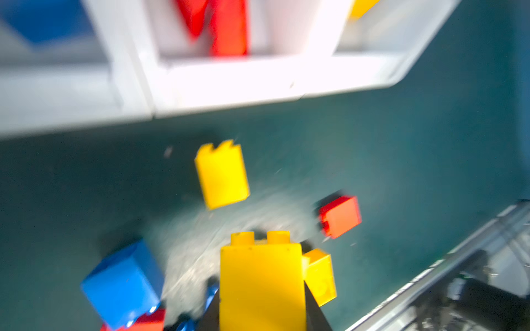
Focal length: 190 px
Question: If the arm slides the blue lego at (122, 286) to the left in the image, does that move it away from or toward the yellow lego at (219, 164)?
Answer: Away from

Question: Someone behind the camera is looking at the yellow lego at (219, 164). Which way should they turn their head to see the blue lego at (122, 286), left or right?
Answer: Left

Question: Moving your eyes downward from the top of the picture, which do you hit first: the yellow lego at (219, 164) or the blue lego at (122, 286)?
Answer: The yellow lego

